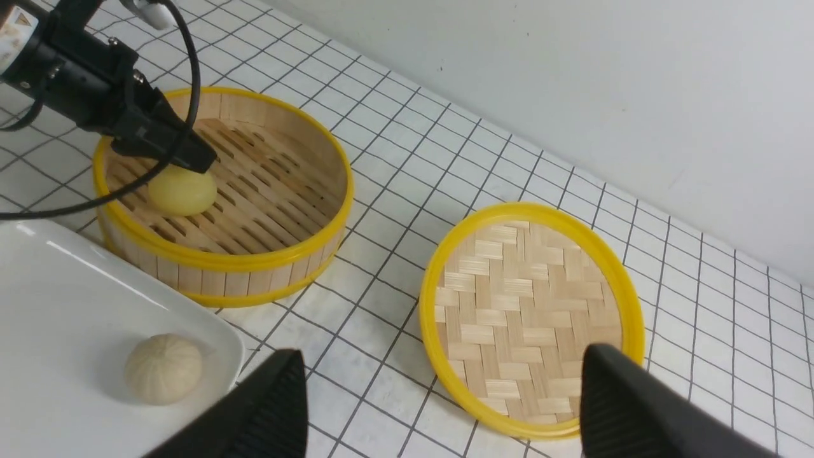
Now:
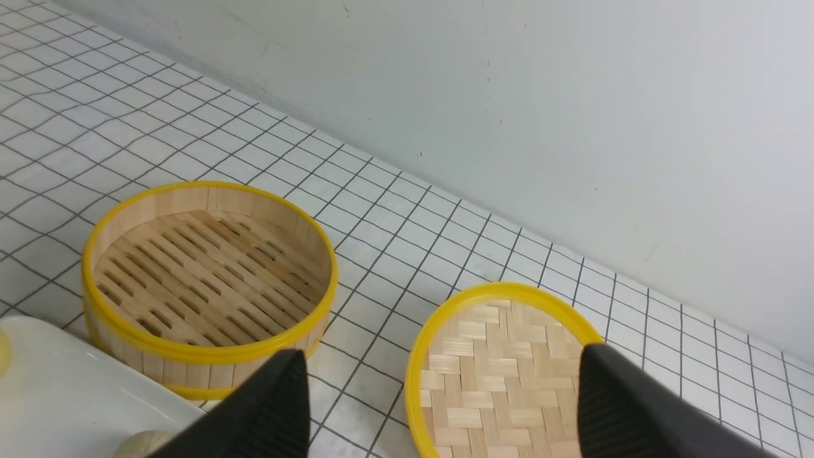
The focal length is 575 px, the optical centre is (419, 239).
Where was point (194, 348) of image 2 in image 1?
[209, 255]
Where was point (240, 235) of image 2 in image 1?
[254, 146]
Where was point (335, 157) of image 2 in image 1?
[351, 69]
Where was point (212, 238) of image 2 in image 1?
[226, 147]
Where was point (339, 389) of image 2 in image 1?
[354, 302]
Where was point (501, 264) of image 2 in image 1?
[520, 187]
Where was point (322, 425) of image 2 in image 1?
[336, 335]
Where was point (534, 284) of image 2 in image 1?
[553, 206]
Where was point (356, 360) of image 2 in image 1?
[370, 275]
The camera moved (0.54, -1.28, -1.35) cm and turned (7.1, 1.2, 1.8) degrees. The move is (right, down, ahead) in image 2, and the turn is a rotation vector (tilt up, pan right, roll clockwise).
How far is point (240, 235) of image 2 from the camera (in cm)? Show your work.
Same point in image 1: (254, 146)
Lens distortion: small
Without the rotation = (254, 146) rotated by (-7.1, -1.2, -1.8) degrees = (241, 223)
Shift in y = 223 - 235 = -12 px
Pixels from centre = 223 - 239 = -16 px
Depth = (focal length × move down - pixels from centre × move ahead) / shift = (575 × (-1.28) - (-16) × (-1.35)) / (-12) = (-736 - 21.6) / (-12) = -757.6 / (-12) = 63.1 cm
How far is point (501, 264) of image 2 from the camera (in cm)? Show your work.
Same point in image 1: (520, 187)
Lens distortion: small
Without the rotation = (520, 187) rotated by (-7.1, -1.2, -1.8) degrees = (507, 256)
Shift in y = 256 - 264 = -8 px, too small to triangulate
Depth ≈ 75.7 cm
